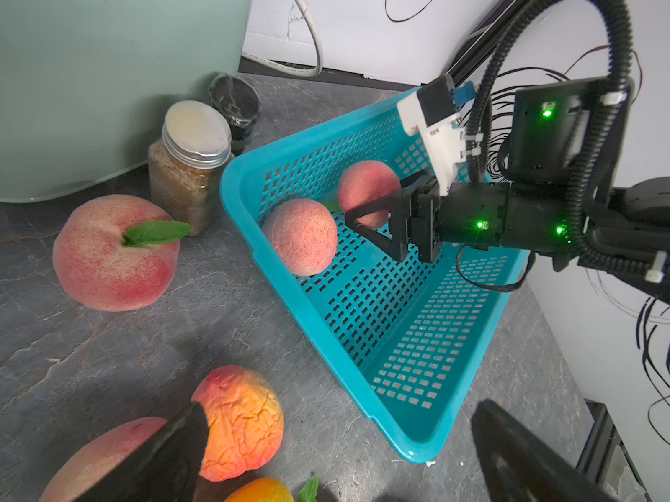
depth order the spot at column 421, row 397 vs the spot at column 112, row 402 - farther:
spot at column 421, row 397
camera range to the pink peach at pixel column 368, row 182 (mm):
294
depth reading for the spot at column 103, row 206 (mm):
191
